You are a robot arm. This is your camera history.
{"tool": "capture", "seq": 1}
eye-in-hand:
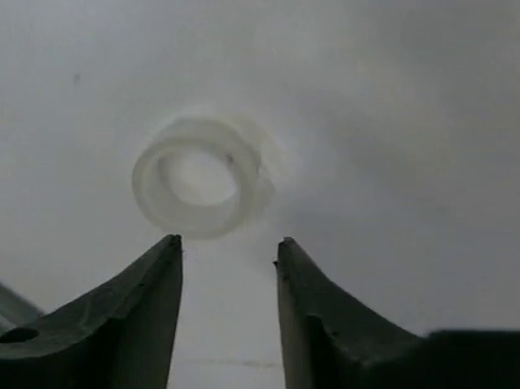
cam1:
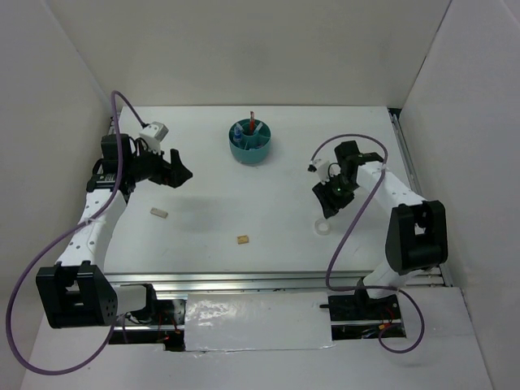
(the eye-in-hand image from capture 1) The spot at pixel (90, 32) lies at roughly 7 in from the camera.
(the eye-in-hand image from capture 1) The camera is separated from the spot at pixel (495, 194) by 8 in.
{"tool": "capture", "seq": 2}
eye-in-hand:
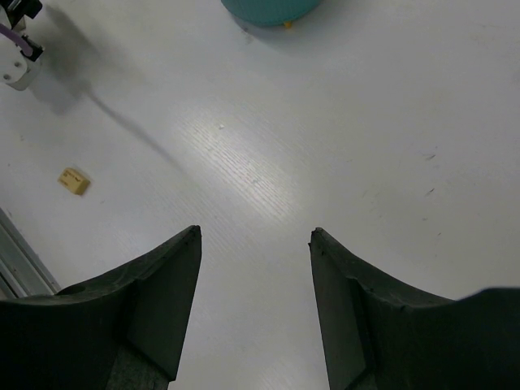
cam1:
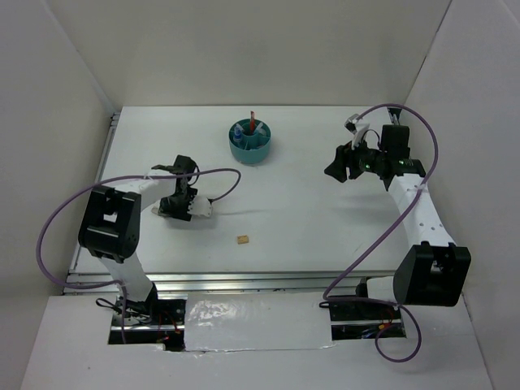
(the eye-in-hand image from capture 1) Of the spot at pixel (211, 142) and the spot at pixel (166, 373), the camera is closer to the spot at pixel (166, 373).
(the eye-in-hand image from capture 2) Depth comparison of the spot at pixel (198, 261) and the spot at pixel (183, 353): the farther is the spot at pixel (183, 353).
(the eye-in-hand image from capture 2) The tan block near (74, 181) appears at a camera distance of 16 in.
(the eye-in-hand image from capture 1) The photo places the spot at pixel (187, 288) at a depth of 10 in.
